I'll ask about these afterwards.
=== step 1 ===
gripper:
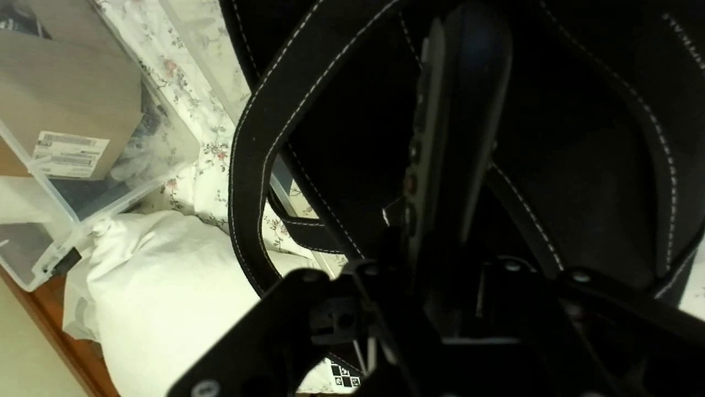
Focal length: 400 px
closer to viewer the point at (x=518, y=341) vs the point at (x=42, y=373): The point at (x=518, y=341)
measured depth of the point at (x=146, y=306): 28 inches
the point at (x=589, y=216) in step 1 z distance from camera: 9 inches
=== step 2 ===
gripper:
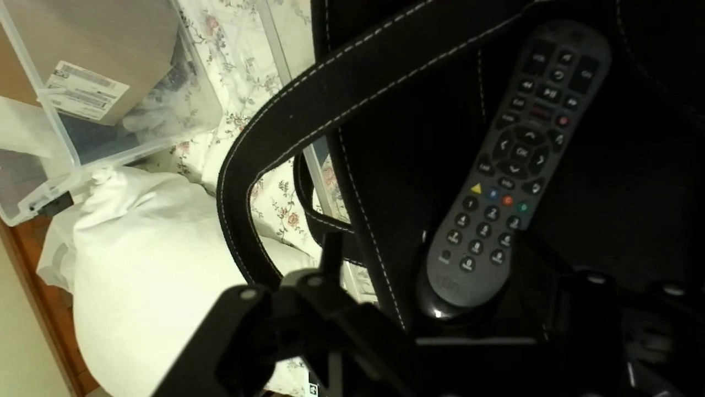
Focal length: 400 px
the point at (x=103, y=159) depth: 22 inches
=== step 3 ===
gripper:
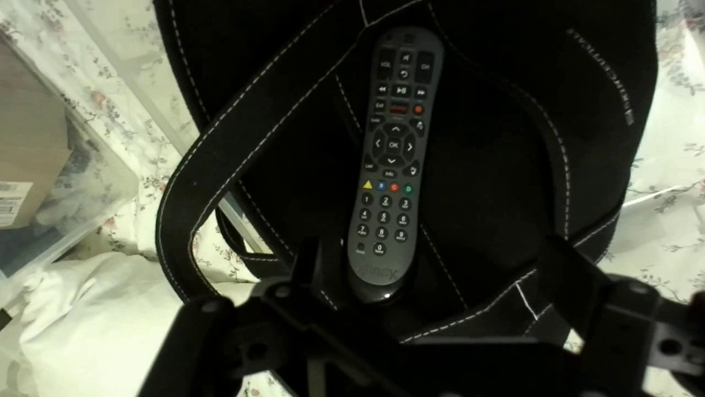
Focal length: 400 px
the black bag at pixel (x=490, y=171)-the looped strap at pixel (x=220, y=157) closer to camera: The looped strap
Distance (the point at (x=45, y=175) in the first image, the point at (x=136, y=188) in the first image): 7 inches
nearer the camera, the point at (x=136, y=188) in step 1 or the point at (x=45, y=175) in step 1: The point at (x=45, y=175) in step 1
